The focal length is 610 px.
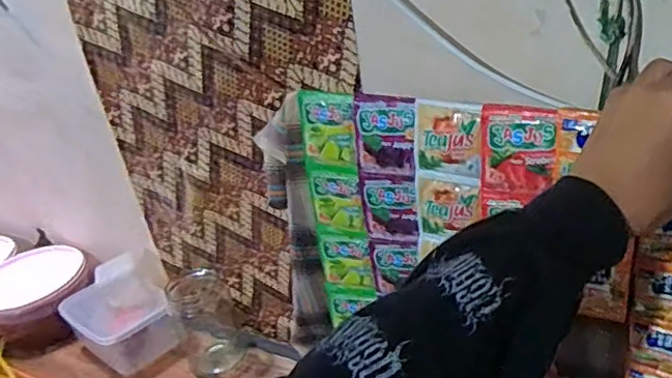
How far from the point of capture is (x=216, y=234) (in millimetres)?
1045

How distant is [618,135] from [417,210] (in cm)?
25.2

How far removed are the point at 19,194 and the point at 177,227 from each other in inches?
18.51

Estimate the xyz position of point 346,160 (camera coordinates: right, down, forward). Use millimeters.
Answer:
(13, -28, 631)

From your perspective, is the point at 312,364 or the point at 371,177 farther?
the point at 371,177

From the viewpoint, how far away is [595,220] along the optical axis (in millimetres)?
363

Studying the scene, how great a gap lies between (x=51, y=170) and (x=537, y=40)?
102.8 centimetres

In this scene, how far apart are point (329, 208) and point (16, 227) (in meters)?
0.998

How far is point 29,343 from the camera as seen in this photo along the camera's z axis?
1216 millimetres

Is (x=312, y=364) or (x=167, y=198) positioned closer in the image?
(x=312, y=364)

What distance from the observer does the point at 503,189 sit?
0.539 metres

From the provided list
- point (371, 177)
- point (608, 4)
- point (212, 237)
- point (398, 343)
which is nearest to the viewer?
point (398, 343)

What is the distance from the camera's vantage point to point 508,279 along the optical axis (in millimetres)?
354

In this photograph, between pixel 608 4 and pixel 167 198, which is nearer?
pixel 608 4

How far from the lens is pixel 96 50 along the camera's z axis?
0.978 metres

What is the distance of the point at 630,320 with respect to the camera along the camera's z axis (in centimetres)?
53.6

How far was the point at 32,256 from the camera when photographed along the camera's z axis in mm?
1303

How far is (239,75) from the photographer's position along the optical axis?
0.835 meters

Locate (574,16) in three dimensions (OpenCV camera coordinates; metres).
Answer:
(0.222, -0.161, 0.557)

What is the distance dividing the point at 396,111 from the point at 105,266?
76.1 cm

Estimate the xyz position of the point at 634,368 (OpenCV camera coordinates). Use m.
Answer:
(0.294, 0.176, 0.557)

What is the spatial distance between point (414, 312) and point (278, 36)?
50.6 centimetres

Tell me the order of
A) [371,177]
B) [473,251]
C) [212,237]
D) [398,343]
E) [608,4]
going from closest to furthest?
[398,343], [473,251], [608,4], [371,177], [212,237]
